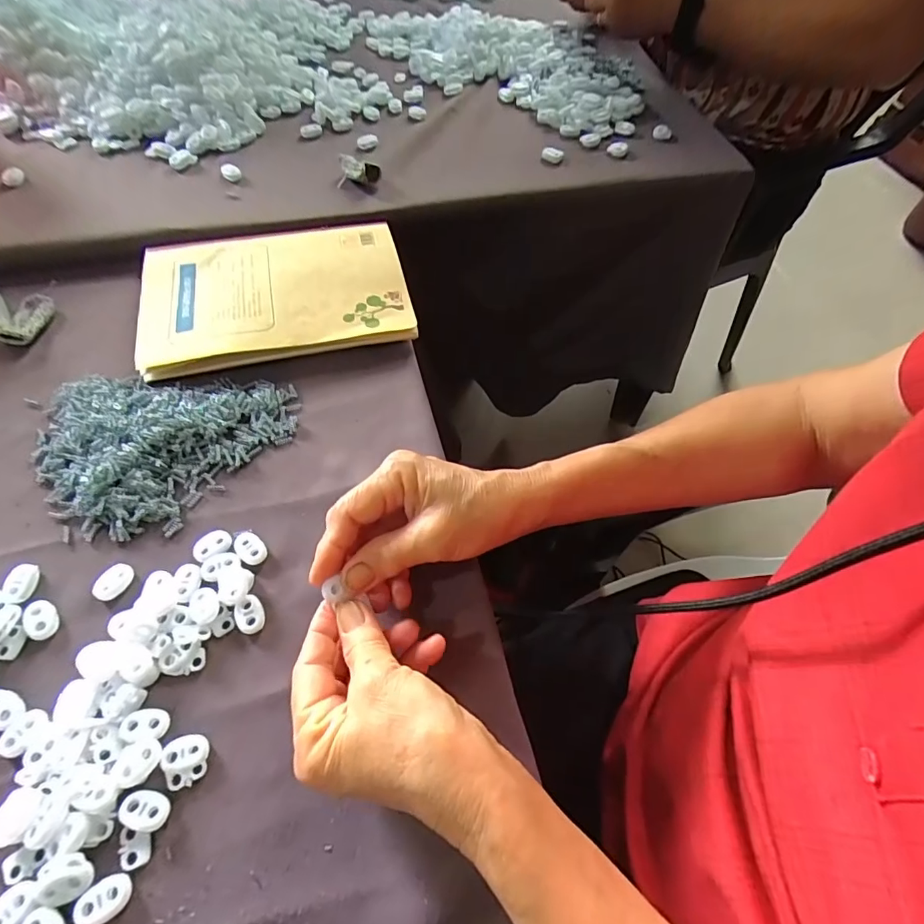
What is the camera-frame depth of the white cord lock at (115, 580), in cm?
29.2
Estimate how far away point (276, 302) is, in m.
0.393
